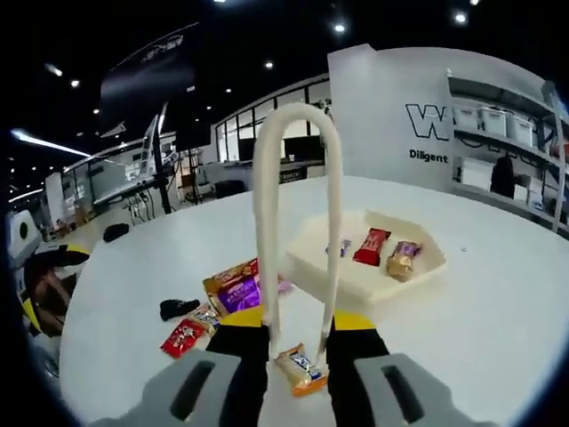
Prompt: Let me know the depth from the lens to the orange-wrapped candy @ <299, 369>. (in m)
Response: 0.099 meters

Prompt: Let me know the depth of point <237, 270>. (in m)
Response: 0.211 meters

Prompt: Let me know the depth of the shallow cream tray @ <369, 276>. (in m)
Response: 0.200 meters

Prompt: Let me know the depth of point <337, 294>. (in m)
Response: 0.175 meters

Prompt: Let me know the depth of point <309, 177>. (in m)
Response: 2.384 meters

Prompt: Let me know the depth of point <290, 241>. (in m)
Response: 0.307 meters

